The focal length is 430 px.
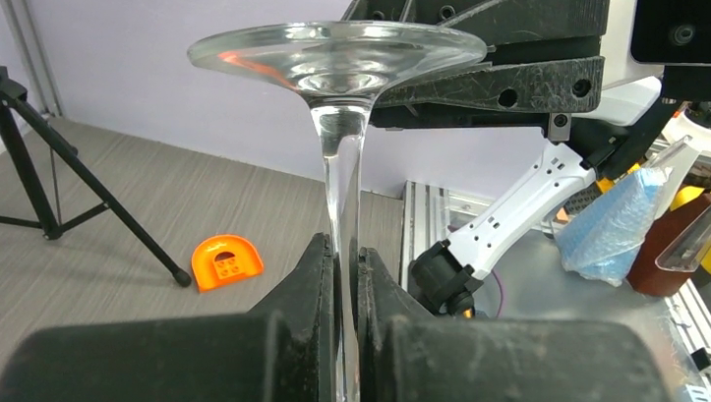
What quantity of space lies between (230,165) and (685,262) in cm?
84.9

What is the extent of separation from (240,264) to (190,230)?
115 mm

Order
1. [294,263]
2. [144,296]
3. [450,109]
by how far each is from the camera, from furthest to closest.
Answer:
[294,263] > [144,296] > [450,109]

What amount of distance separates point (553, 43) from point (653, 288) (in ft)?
2.656

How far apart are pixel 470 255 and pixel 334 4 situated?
0.432 metres

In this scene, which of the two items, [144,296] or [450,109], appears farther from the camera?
[144,296]

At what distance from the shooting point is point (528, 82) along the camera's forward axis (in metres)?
0.168

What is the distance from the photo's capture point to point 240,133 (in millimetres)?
837

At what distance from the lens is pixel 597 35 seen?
164mm

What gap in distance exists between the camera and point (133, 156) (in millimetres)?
784

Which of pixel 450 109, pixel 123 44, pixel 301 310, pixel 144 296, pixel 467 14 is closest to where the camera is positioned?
pixel 301 310

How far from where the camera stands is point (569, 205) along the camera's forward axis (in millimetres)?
877

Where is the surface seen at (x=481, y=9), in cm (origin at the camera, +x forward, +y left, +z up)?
(15.5, -4.6, 7.1)

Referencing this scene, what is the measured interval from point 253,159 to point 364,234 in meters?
0.274

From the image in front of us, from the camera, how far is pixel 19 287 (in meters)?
0.567

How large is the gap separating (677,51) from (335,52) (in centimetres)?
15.7

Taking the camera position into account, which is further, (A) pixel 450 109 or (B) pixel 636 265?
(B) pixel 636 265

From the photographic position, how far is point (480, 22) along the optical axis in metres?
0.156

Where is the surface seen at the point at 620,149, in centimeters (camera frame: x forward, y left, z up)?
(48.2, -30.4, 5.9)

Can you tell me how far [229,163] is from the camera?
82.5 centimetres

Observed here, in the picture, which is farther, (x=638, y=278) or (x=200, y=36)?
(x=638, y=278)

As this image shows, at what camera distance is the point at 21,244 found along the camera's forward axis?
61.4 centimetres

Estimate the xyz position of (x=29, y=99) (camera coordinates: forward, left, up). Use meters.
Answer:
(0.808, 0.622, 0.193)
